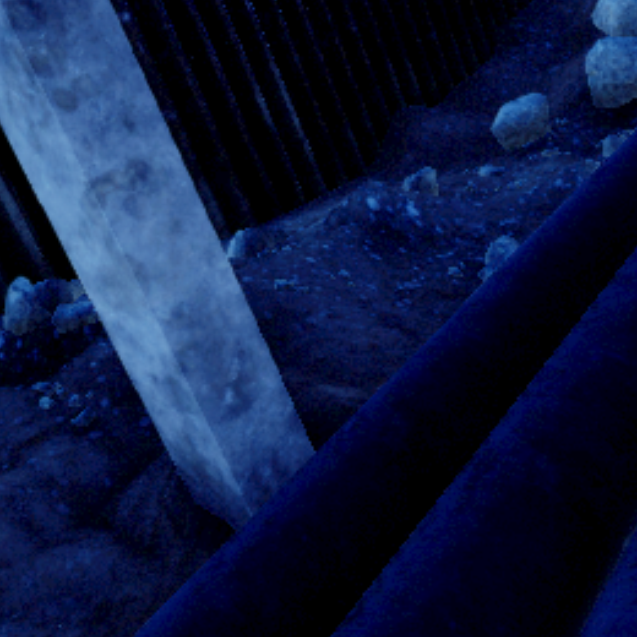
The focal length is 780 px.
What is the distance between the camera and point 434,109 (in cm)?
1280

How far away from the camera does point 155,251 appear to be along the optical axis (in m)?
4.26

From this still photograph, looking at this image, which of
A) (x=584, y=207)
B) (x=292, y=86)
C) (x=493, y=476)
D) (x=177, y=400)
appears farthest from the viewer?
(x=292, y=86)

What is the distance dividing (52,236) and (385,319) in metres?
4.03

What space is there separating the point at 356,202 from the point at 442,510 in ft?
18.0

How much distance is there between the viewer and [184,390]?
447cm

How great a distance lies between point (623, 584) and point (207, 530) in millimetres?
3009

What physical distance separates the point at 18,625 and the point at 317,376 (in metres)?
2.63

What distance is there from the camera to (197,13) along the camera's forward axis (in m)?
9.97

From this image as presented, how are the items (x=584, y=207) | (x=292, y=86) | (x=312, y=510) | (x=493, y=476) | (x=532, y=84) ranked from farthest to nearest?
(x=532, y=84) → (x=292, y=86) → (x=584, y=207) → (x=312, y=510) → (x=493, y=476)

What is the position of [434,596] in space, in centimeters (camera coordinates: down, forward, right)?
(93, 276, 38)

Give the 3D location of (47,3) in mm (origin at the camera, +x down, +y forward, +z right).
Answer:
(-1611, 3811, -1386)

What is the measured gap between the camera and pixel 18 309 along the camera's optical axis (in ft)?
23.1

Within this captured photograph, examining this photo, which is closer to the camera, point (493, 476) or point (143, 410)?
point (493, 476)

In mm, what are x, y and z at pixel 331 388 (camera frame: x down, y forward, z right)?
(474, 5615, 78)

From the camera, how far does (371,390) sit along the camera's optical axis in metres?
5.73

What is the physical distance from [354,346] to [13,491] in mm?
2796

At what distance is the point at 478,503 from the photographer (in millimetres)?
3084

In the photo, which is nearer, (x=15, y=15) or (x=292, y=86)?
(x=15, y=15)

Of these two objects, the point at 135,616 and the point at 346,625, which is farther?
the point at 135,616

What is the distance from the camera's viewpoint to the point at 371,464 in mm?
3710

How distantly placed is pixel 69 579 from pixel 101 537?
1.11 ft

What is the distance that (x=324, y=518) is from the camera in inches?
137
